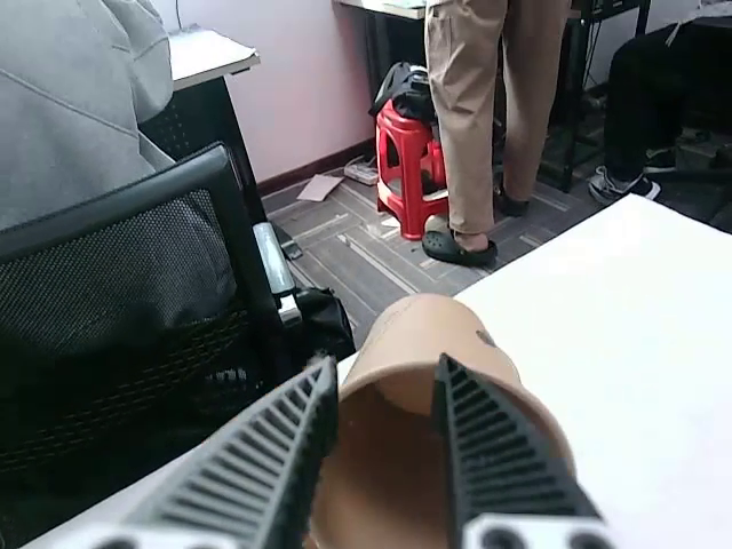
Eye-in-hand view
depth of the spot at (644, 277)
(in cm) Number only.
53.2
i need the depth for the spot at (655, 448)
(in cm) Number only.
39.0
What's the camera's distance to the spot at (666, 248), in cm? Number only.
55.9
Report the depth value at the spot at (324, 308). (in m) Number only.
0.870
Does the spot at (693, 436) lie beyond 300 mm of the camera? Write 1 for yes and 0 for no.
1
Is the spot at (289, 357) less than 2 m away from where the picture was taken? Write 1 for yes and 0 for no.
1
